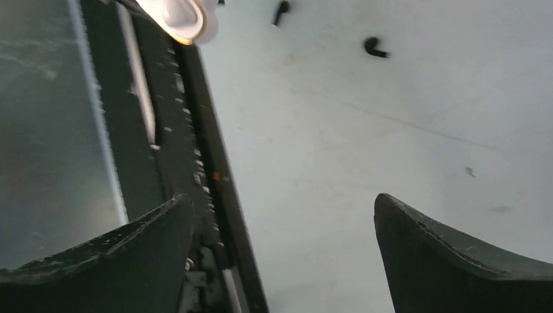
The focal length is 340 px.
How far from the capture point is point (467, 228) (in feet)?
1.115

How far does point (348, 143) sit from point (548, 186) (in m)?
0.200

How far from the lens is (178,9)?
174mm

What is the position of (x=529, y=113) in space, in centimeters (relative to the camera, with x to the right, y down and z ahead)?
(25.3, -4.3, 33.1)

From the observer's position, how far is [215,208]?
1.345ft

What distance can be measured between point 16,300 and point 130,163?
0.411 m

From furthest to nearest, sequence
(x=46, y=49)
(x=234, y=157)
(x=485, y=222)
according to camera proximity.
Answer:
(x=46, y=49), (x=234, y=157), (x=485, y=222)

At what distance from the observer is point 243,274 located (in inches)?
15.86

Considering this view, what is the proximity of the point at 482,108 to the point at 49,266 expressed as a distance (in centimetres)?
38.1

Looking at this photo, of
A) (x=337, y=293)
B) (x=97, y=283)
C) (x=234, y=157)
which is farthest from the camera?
(x=234, y=157)

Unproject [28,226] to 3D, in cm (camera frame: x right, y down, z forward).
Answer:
(-34.5, 9.8, 47.4)

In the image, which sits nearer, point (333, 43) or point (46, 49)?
point (333, 43)

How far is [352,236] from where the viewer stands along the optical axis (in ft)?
1.208

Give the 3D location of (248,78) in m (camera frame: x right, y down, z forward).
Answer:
(-0.033, -0.094, 0.408)

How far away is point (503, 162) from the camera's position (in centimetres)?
33.4

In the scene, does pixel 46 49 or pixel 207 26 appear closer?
pixel 207 26

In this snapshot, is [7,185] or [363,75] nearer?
[363,75]

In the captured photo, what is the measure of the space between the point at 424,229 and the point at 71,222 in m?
0.485

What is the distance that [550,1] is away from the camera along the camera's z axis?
332mm

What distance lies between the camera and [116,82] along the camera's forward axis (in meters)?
0.449

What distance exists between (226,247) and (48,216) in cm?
26.3

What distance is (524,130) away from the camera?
33.1cm

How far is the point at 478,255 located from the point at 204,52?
402mm
